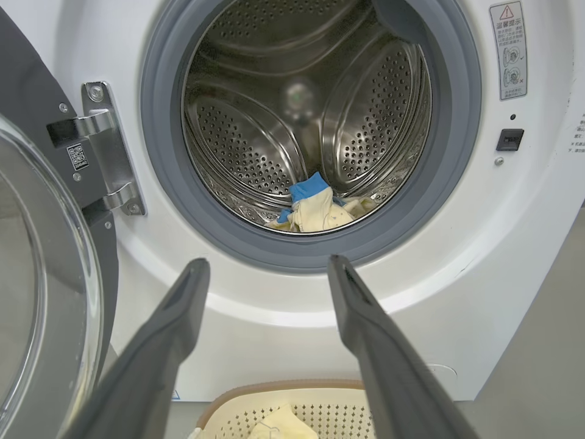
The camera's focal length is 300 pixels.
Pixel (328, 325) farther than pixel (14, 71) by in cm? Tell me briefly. The gap is 22.0 centimeters.
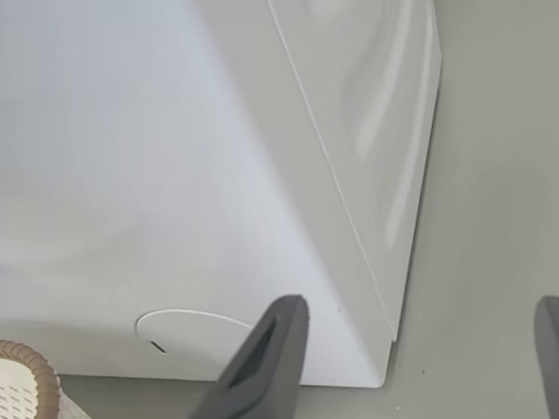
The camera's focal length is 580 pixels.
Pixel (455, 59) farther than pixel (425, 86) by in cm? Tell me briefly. The gap is 9.8 centimeters.
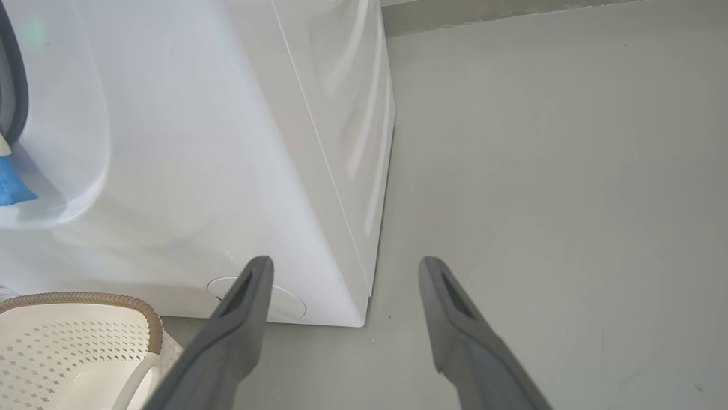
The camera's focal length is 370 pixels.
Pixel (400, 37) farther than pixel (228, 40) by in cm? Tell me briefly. The gap is 66.5 centimeters.
